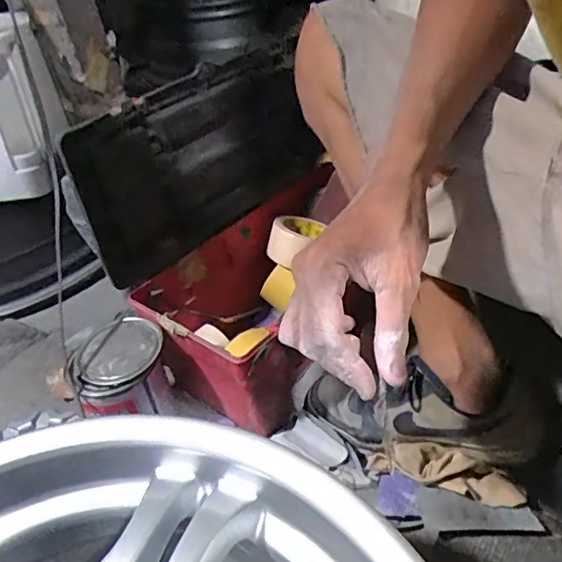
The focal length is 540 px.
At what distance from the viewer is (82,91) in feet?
1.889

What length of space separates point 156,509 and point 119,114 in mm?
414

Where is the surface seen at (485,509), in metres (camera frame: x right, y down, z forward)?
(0.206, 0.229, 0.537)

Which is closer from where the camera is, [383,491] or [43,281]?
[383,491]

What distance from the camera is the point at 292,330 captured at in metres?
0.370

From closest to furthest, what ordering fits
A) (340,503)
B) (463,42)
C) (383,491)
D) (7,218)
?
(340,503), (463,42), (383,491), (7,218)

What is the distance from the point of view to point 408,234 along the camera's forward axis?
0.340 m

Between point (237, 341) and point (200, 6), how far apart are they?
1035mm

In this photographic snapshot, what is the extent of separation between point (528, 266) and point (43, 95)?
1.612 ft

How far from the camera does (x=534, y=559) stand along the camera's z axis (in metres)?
0.499

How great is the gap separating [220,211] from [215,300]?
12.2cm

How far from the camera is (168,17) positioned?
1436mm

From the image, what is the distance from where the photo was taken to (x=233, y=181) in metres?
0.733

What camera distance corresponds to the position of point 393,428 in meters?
0.587

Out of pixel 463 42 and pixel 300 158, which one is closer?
pixel 463 42

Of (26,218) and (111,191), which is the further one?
(26,218)

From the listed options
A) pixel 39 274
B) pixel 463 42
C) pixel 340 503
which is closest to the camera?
pixel 340 503

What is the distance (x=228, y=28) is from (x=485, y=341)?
1134 mm

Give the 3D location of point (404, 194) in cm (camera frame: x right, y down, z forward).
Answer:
(8.1, -5.7, 35.0)

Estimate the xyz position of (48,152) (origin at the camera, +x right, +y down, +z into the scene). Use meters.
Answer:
(-0.243, -0.134, 0.559)

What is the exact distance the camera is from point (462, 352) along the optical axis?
550mm

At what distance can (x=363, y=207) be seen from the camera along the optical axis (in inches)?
13.84

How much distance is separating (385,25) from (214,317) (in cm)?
42.2
